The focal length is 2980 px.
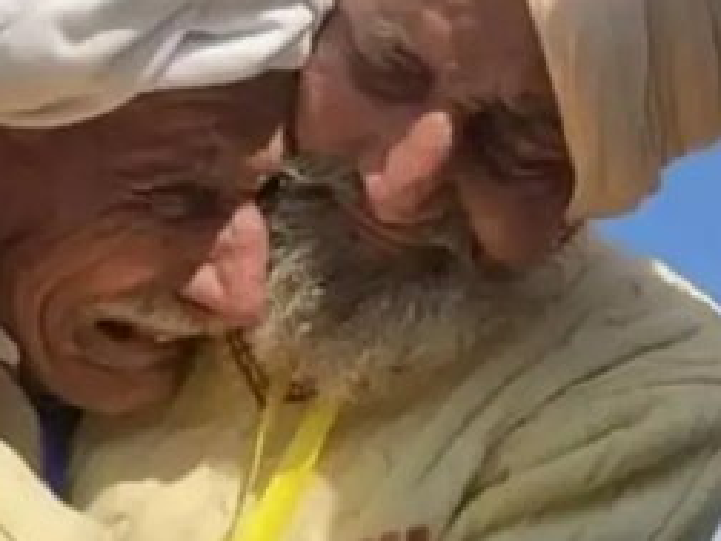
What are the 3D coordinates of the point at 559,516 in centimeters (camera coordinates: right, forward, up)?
(8, 115, -9)

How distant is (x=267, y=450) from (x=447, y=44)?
0.18 metres

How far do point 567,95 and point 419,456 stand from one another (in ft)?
0.50

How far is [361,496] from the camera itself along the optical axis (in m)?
1.16

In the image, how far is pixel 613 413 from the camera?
1.16m

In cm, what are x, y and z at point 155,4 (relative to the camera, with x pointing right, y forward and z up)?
(-8, 112, 10)

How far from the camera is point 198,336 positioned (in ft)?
3.87

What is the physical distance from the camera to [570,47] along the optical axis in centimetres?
113

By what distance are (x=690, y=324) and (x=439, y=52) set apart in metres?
0.15

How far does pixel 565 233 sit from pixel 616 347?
49 millimetres

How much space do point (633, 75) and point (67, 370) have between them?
248 millimetres

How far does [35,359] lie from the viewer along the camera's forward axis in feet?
3.83

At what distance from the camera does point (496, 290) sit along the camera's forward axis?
1.18 m

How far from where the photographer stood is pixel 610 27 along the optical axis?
1126mm

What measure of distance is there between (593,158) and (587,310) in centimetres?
7

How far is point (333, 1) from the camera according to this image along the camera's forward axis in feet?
3.81

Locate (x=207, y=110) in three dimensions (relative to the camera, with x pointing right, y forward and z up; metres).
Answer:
(-0.06, 1.15, 0.06)

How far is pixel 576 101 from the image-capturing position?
113 cm
